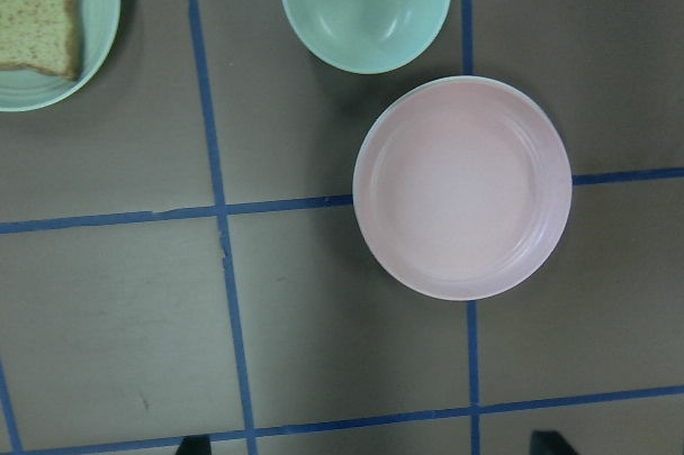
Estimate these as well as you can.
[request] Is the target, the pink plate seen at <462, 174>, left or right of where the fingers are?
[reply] right
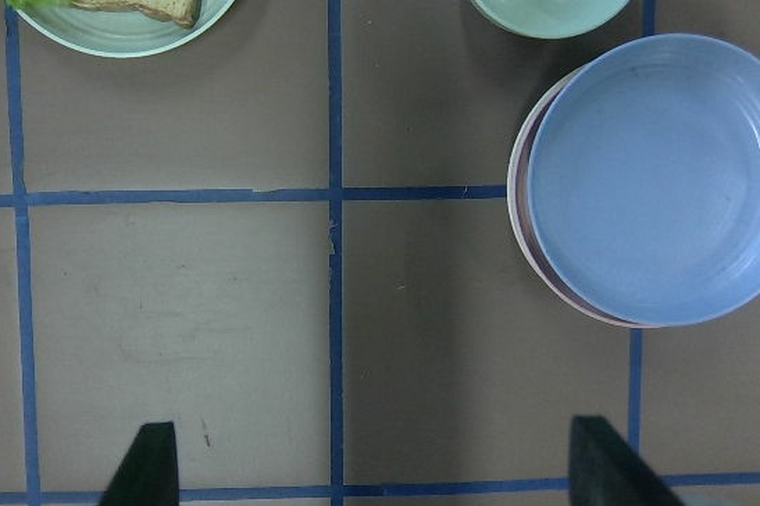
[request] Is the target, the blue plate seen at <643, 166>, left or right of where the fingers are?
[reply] right
